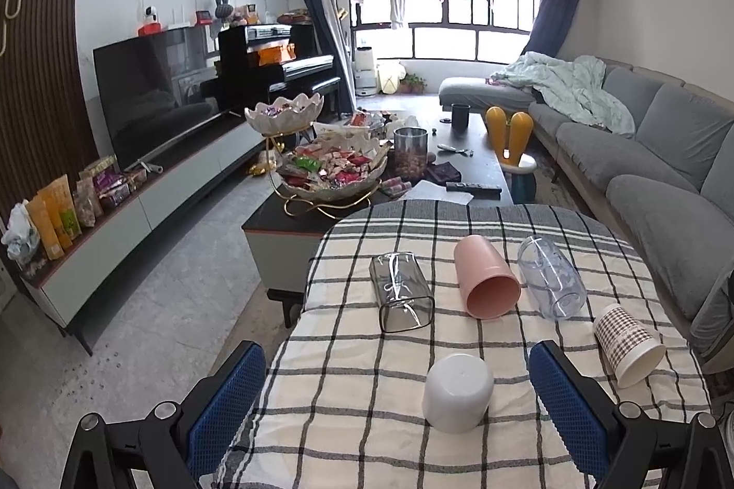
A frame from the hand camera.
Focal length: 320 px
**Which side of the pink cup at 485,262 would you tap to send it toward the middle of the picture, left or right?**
Right.

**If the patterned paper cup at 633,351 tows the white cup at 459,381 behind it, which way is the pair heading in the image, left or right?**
Right.

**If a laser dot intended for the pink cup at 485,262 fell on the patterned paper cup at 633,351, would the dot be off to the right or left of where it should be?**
Right.

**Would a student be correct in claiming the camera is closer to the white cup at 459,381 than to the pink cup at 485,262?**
Yes.

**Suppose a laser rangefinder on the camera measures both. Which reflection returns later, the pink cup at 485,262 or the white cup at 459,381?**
The pink cup.

